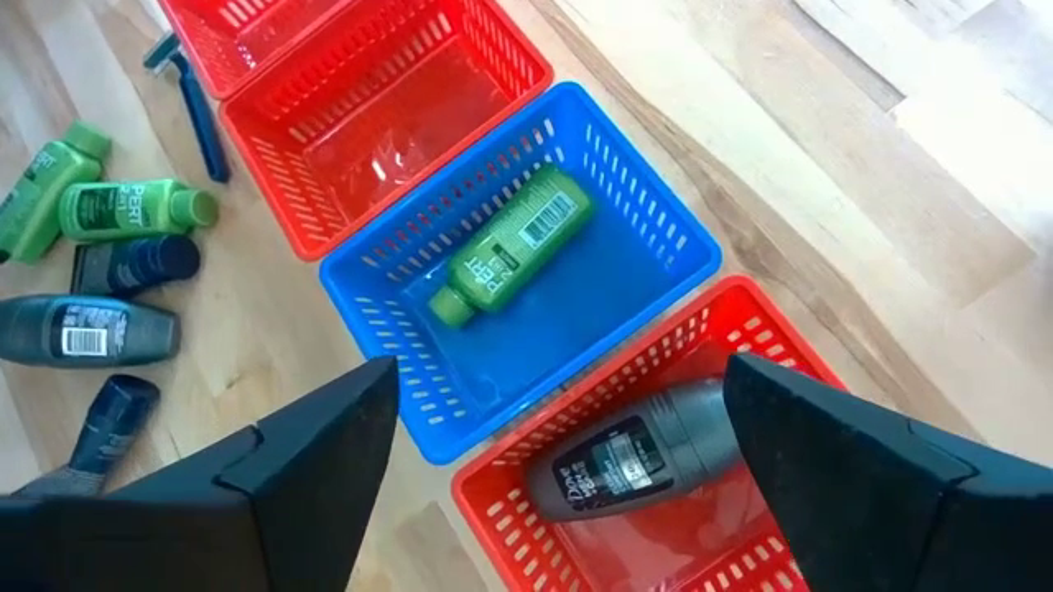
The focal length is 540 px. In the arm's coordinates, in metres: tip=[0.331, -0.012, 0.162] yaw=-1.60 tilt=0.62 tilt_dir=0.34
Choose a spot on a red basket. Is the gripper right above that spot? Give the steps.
Red basket: pixel (742, 543)
Spot straight below the gripper: (626, 400)
Offset right in the picture ≈ 0.049 m
Offset up in the picture ≈ -0.066 m
Picture right, in the arm's axes = (cos(yaw), sin(yaw)) = (cos(-1.60), sin(-1.60)) = (-0.029, -1.000)
Picture up, in the arm's axes = (-sin(yaw), cos(yaw)) = (1.000, -0.029)
Move = offset right × picture right + offset up × picture up = 0.049 × (-0.029, -1.000) + (-0.066) × (1.000, -0.029) = (-0.067, -0.047) m
Target = tip + move = (0.331, -0.012) + (-0.067, -0.047) = (0.264, -0.059) m
Length of the move = √((-0.067)² + (-0.047)²) = 0.082 m
Lined up (within 0.02 m)? 0.082 ≥ 0.02, so no
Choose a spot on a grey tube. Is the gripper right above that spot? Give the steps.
Grey tube: pixel (634, 461)
Spot straight below the gripper: (626, 400)
Offset right in the picture ≈ 0.003 m
Offset up in the picture ≈ -0.026 m
Picture right, in the arm's axes = (cos(yaw), sin(yaw)) = (cos(-1.60), sin(-1.60)) = (-0.029, -1.000)
Picture up, in the arm's axes = (-sin(yaw), cos(yaw)) = (1.000, -0.029)
Move = offset right × picture right + offset up × picture up = 0.003 × (-0.029, -1.000) + (-0.026) × (1.000, -0.029) = (-0.026, -0.002) m
Target = tip + move = (0.331, -0.012) + (-0.026, -0.002) = (0.305, -0.014) m
Length of the move = √((-0.026)² + (-0.002)²) = 0.026 m
Lined up (within 0.02 m)? 0.026 ≥ 0.02, so no
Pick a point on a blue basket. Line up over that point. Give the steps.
Blue basket: pixel (660, 214)
Spot straight below the gripper: (626, 400)
Offset right in the picture ≈ 0.020 m
Offset up in the picture ≈ 0.083 m
Picture right, in the arm's axes = (cos(yaw), sin(yaw)) = (cos(-1.60), sin(-1.60)) = (-0.029, -1.000)
Picture up, in the arm's axes = (-sin(yaw), cos(yaw)) = (1.000, -0.029)
Move = offset right × picture right + offset up × picture up = 0.020 × (-0.029, -1.000) + 0.083 × (1.000, -0.029) = (0.082, -0.022) m
Target = tip + move = (0.331, -0.012) + (0.082, -0.022) = (0.413, -0.034) m
Length of the move = √(0.082² + (-0.022)²) = 0.085 m
Lined up before the move (within 0.02 m)? 0.085 ≥ 0.02, so no
